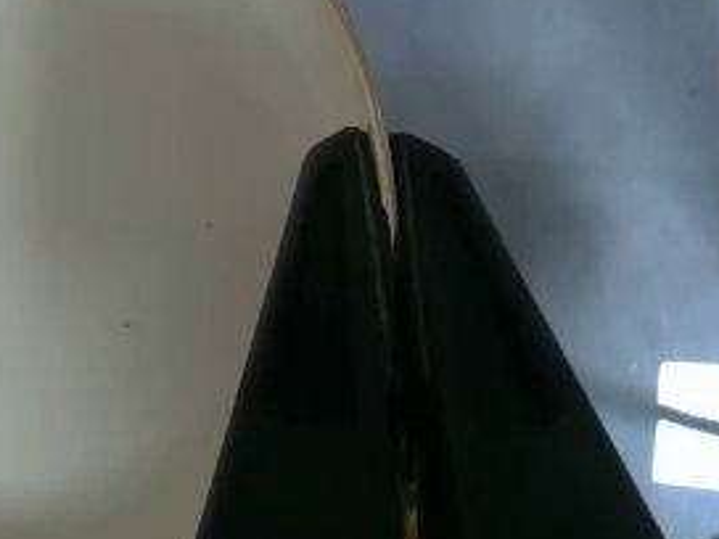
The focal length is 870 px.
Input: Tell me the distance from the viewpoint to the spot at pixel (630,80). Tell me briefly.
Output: Close to 29.7 inches.
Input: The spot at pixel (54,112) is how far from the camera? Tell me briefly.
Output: Maybe 6.2 inches.
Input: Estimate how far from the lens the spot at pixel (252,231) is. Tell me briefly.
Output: It's roughly 5.9 inches from the lens.
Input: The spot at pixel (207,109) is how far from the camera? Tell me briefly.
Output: The camera is 5.9 inches from the spot at pixel (207,109).
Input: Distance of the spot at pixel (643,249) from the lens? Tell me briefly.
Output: About 30.9 inches from the camera.
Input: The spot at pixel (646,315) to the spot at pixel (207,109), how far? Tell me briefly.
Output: I'd say 27.9 inches.
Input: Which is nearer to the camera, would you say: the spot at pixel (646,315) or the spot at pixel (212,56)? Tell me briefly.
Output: The spot at pixel (212,56) is closer.
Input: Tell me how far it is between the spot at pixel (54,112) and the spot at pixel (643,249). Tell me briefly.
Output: That's roughly 27.5 inches.
